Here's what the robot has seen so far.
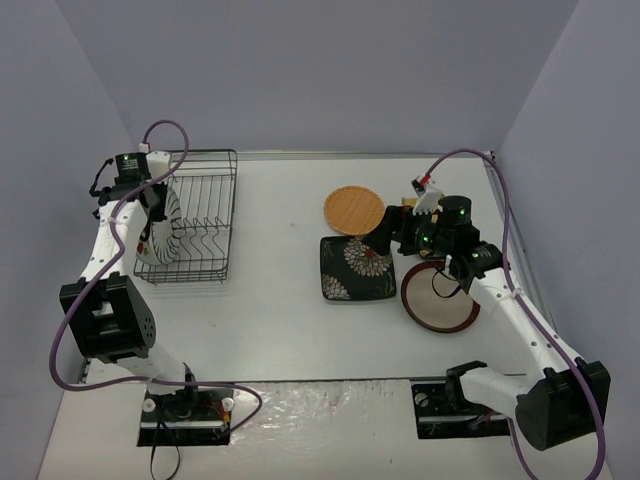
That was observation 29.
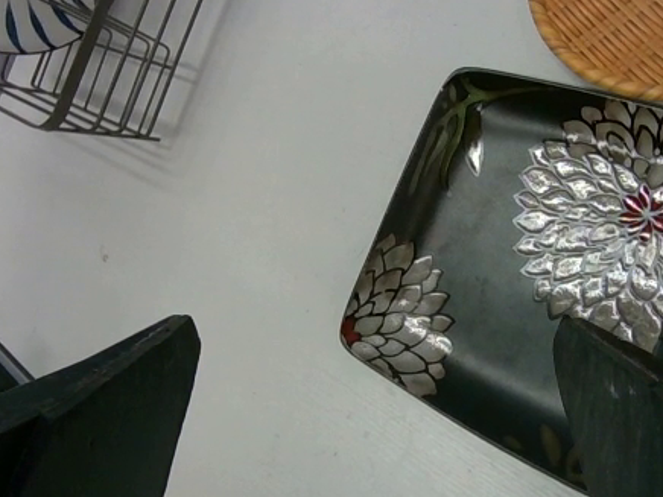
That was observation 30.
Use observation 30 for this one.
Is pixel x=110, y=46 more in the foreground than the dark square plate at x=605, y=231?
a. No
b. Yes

a.

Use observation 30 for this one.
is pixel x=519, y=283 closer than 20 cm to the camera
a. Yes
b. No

b.

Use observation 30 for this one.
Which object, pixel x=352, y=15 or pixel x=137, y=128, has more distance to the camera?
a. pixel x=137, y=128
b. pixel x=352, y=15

a.

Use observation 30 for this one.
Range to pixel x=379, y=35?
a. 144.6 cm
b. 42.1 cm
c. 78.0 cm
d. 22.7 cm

b.

